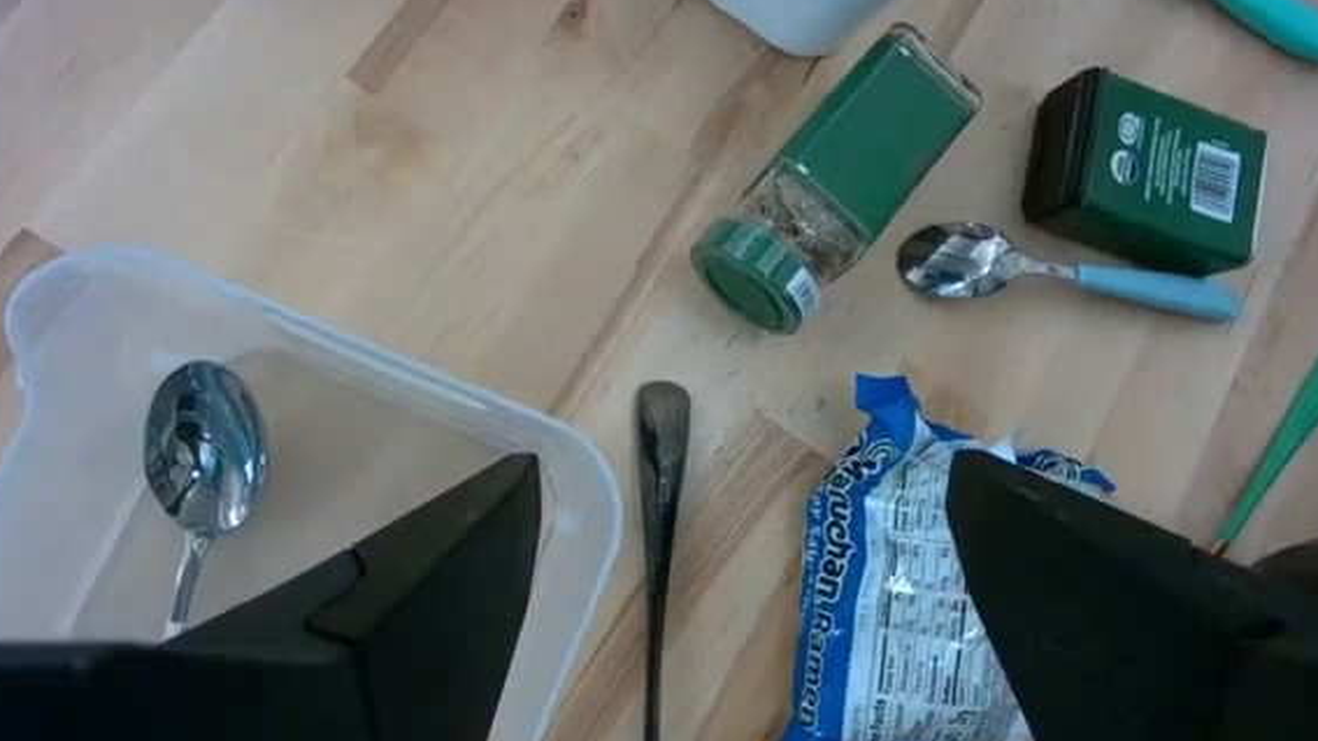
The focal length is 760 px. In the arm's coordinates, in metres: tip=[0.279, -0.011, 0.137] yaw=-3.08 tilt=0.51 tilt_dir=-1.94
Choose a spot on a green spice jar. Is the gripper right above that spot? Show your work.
Green spice jar: at (840, 180)
Spot straight below the gripper: (611, 455)
Gap right in the picture ~ 0.066 m
Gap up in the picture ~ 0.087 m
Picture right, in the arm's axes = (cos(yaw), sin(yaw)) = (cos(-3.08), sin(-3.08)) = (-0.998, -0.062)
Picture up, in the arm's axes = (-sin(yaw), cos(yaw)) = (0.062, -0.998)
Move = gap right * picture right + gap up * picture up = 0.066 * (-0.998, -0.062) + 0.087 * (0.062, -0.998) = (-0.060, -0.091) m
Goal = tip + move = (0.279, -0.011) + (-0.060, -0.091) = (0.219, -0.102) m
Distance to move = sqrt((-0.060)**2 + (-0.091)**2) = 0.109 m
Lined up (within 0.02 m)? 0.109 >= 0.02, so no
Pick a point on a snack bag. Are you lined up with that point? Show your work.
Snack bag: at (900, 700)
Spot straight below the gripper: (611, 455)
Gap right in the picture ~ 0.084 m
Gap up in the picture ~ -0.074 m
Picture right, in the arm's axes = (cos(yaw), sin(yaw)) = (cos(-3.08), sin(-3.08)) = (-0.998, -0.062)
Picture up, in the arm's axes = (-sin(yaw), cos(yaw)) = (0.062, -0.998)
Move = gap right * picture right + gap up * picture up = 0.084 * (-0.998, -0.062) + (-0.074) * (0.062, -0.998) = (-0.088, 0.069) m
Goal = tip + move = (0.279, -0.011) + (-0.088, 0.069) = (0.191, 0.058) m
Distance to move = sqrt((-0.088)**2 + 0.069**2) = 0.112 m
Lined up (within 0.02 m)? 0.112 >= 0.02, so no
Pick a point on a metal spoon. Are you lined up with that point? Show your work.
Metal spoon: at (203, 423)
Spot straight below the gripper: (611, 455)
Gap right in the picture ~ -0.116 m
Gap up in the picture ~ 0.011 m
Picture right, in the arm's axes = (cos(yaw), sin(yaw)) = (cos(-3.08), sin(-3.08)) = (-0.998, -0.062)
Picture up, in the arm's axes = (-sin(yaw), cos(yaw)) = (0.062, -0.998)
Move = gap right * picture right + gap up * picture up = -0.116 * (-0.998, -0.062) + 0.011 * (0.062, -0.998) = (0.116, -0.004) m
Goal = tip + move = (0.279, -0.011) + (0.116, -0.004) = (0.395, -0.015) m
Distance to move = sqrt(0.116**2 + (-0.004)**2) = 0.116 m
Lined up (within 0.02 m)? 0.116 >= 0.02, so no
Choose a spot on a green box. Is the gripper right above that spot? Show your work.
Green box: at (1144, 182)
Spot straight below the gripper: (611, 455)
Gap right in the picture ~ 0.197 m
Gap up in the picture ~ 0.100 m
Picture right, in the arm's axes = (cos(yaw), sin(yaw)) = (cos(-3.08), sin(-3.08)) = (-0.998, -0.062)
Picture up, in the arm's axes = (-sin(yaw), cos(yaw)) = (0.062, -0.998)
Move = gap right * picture right + gap up * picture up = 0.197 * (-0.998, -0.062) + 0.100 * (0.062, -0.998) = (-0.190, -0.112) m
Goal = tip + move = (0.279, -0.011) + (-0.190, -0.112) = (0.089, -0.123) m
Distance to move = sqrt((-0.190)**2 + (-0.112)**2) = 0.221 m
Lined up (within 0.02 m)? 0.221 >= 0.02, so no
